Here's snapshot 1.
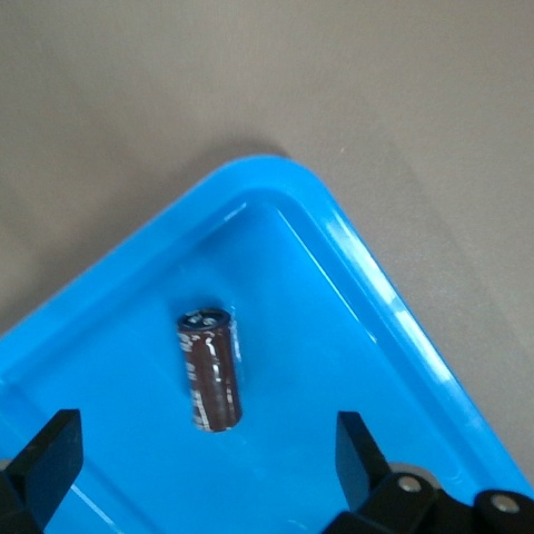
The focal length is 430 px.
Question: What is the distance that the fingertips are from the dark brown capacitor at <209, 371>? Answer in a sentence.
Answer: Distance is 0.060 meters.

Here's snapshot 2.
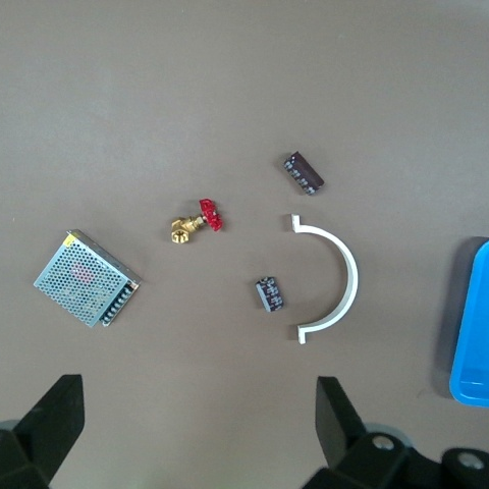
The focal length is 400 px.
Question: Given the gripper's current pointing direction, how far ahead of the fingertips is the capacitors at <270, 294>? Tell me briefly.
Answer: Still 0.426 meters.

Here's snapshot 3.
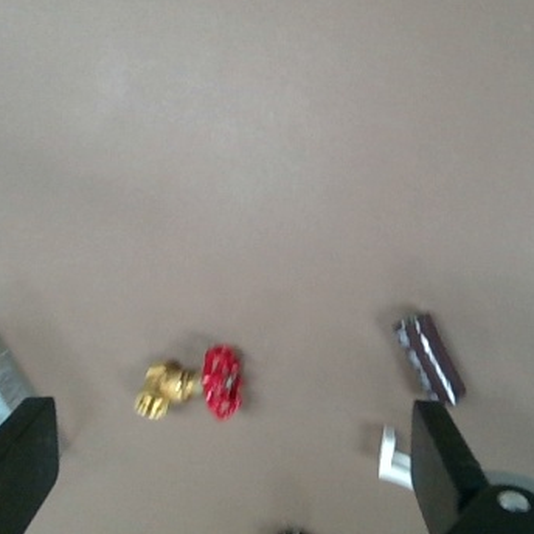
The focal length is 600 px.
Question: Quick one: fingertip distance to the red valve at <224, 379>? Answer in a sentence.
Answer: That's about 0.265 meters.

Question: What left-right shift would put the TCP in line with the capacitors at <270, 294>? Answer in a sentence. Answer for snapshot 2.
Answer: It's 0.079 meters right.

